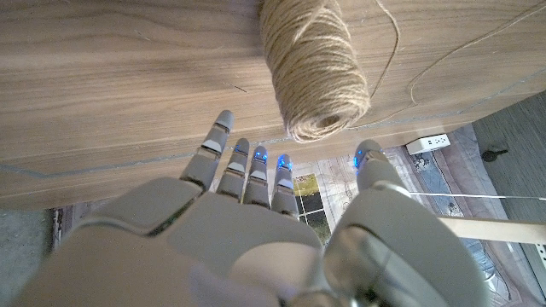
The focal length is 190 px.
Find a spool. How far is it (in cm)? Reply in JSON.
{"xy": [319, 80], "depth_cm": 12.3}
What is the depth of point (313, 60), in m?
0.125
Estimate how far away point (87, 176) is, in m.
0.405
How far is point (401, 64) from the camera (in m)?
0.279
